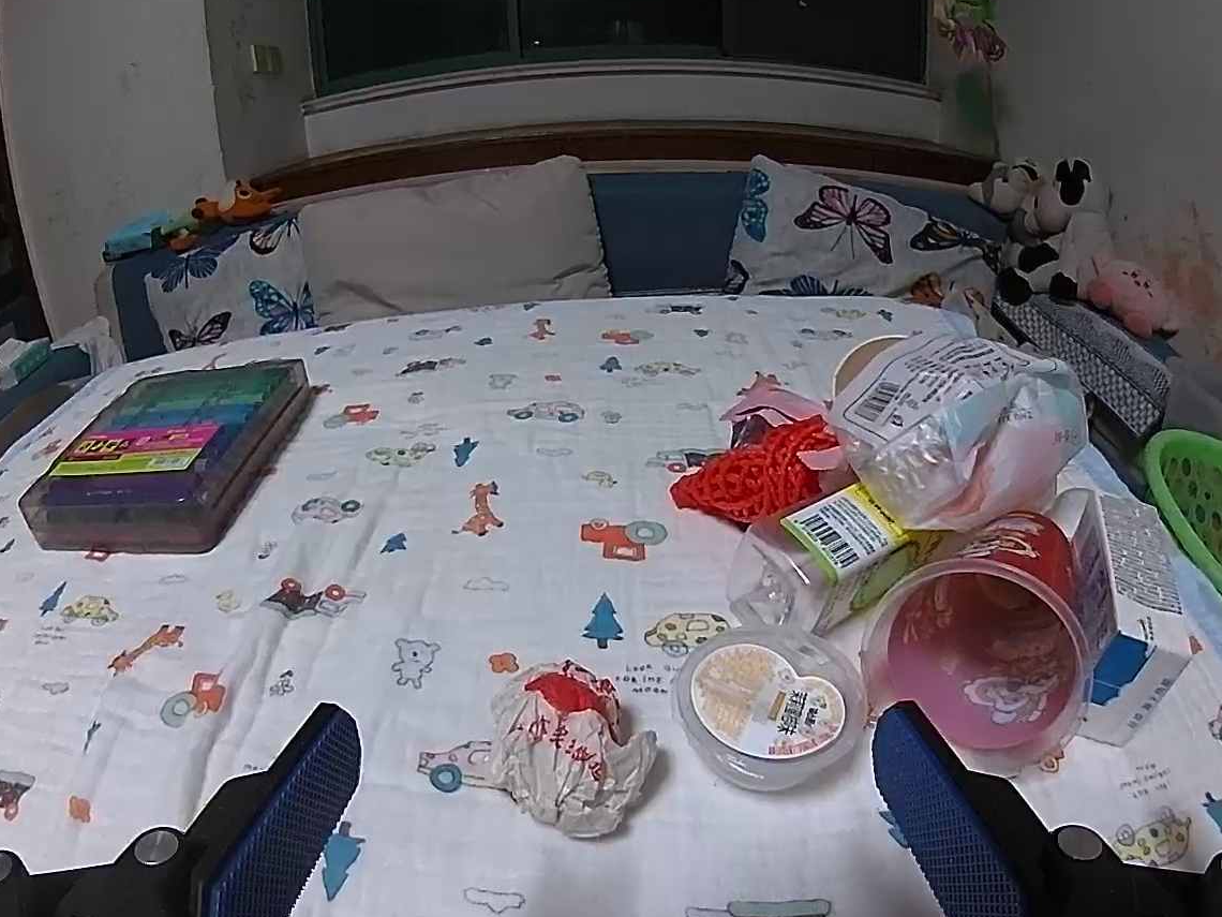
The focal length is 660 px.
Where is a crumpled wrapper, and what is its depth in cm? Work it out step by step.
Location: (568, 752)
Edges: (494, 713), (643, 784)
Size in the image = sqrt((643 - 494)**2 + (784 - 713)**2) = 165 px
True size ~ 5.5 cm
Distance from the camera = focal length * true size / size in the image = 660 * 5.5 / 165 = 22.0 cm
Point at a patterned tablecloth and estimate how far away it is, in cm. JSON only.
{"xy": [400, 548], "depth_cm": 35.2}
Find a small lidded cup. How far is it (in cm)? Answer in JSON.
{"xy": [770, 709], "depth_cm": 22.1}
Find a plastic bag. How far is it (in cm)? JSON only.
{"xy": [957, 430], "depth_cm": 25.1}
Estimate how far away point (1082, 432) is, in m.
0.266
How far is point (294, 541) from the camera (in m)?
0.362
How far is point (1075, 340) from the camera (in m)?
1.035
